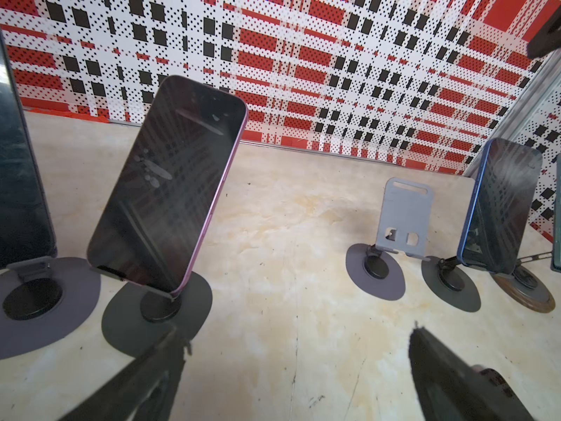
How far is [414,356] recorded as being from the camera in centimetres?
8.9

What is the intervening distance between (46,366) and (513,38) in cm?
87.4

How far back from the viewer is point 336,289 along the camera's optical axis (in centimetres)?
27.9

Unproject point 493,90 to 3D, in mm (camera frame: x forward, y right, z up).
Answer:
(549, 530, 279)

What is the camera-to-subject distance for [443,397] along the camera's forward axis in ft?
0.240

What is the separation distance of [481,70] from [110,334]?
2.610 ft

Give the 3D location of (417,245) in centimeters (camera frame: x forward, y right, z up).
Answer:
(26.4, 16.0, -3.7)

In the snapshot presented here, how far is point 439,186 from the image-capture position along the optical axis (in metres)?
0.548

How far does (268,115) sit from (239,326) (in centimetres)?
43.5

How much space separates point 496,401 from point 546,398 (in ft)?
1.027

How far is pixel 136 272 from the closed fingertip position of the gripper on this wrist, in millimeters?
131

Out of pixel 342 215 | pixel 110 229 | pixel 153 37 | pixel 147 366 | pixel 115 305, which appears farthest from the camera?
pixel 153 37

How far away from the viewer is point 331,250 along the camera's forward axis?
32.3cm

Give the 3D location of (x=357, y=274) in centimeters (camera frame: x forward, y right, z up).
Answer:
(30.0, 10.1, -7.7)

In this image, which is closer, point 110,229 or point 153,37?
point 110,229

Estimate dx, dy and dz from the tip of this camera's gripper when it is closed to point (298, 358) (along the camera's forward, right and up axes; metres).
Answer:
(0.121, 0.012, -0.076)

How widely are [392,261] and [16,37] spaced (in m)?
0.658

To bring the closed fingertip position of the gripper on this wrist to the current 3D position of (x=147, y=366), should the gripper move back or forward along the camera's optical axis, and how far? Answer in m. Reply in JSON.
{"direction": "back", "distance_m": 0.018}

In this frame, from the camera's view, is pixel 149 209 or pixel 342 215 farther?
pixel 342 215

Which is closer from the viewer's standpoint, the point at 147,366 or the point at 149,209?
the point at 147,366

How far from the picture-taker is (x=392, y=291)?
0.291 metres

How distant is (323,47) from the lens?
0.463 m

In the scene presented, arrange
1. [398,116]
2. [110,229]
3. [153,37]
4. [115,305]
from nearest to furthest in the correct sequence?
1. [110,229]
2. [115,305]
3. [153,37]
4. [398,116]

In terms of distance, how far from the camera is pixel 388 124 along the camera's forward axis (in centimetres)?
58.5

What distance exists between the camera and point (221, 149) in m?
0.184

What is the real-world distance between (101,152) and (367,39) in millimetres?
511

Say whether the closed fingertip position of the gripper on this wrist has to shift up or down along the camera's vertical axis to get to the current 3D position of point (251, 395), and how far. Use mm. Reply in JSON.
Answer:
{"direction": "down", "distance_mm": 87}
